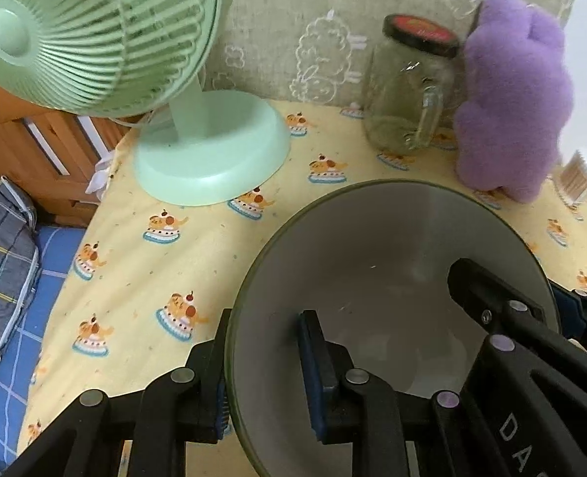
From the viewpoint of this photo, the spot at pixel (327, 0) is 0.24 m away.
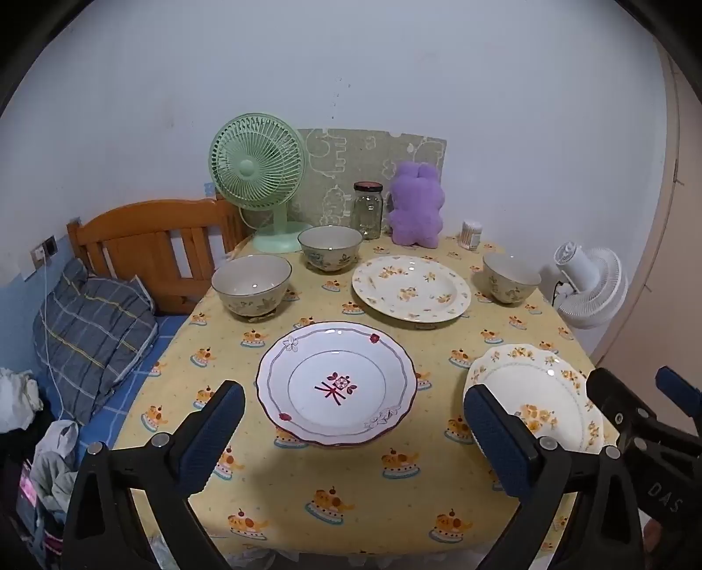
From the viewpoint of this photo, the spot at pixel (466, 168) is 0.63 m away.
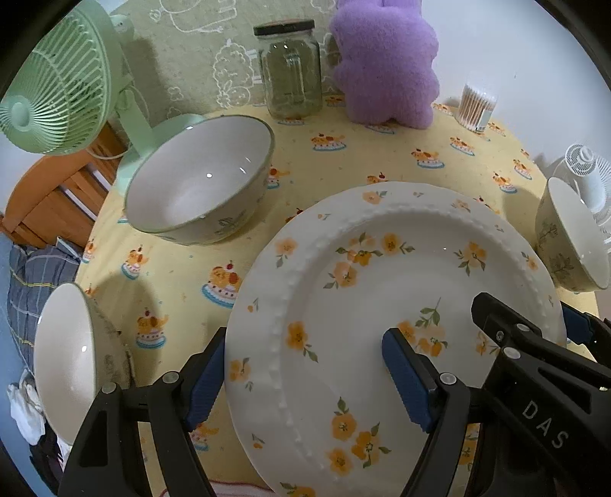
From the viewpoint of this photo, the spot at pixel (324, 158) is 0.23 m away.
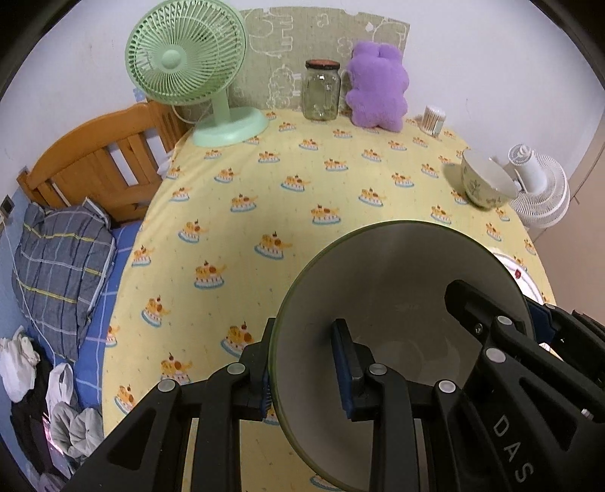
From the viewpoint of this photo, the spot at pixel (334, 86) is 0.37 m away.
